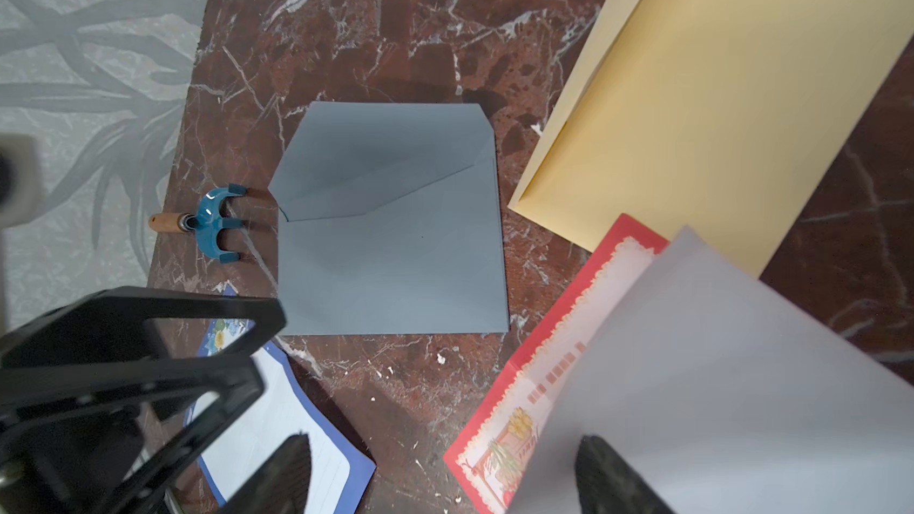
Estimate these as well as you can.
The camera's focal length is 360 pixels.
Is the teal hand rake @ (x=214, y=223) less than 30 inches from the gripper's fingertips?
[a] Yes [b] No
a
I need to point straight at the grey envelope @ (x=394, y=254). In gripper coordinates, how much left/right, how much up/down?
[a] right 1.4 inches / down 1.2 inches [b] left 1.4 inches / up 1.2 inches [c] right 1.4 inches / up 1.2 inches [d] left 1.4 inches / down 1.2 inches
d
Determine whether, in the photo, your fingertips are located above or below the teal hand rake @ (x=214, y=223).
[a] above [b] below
b
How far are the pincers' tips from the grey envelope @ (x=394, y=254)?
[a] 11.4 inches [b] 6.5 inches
b
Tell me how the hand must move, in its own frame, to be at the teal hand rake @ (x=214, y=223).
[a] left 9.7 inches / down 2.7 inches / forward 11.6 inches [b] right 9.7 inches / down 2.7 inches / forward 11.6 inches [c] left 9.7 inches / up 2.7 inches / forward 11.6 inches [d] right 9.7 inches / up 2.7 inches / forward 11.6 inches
a
